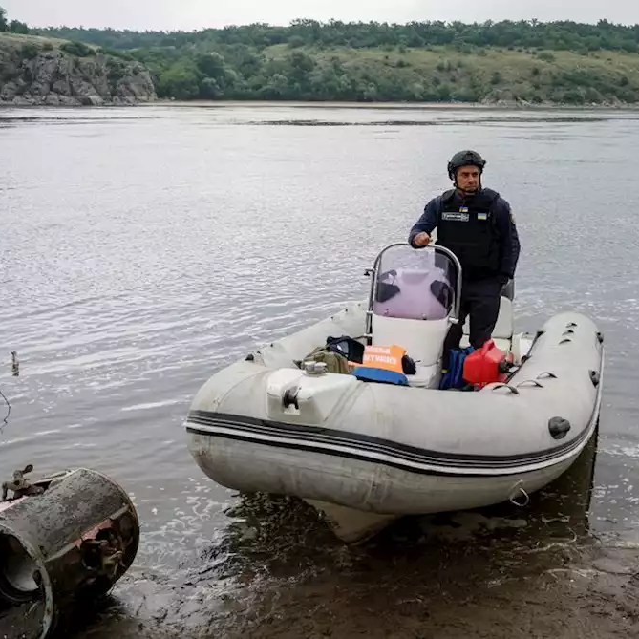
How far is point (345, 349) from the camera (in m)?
6.781
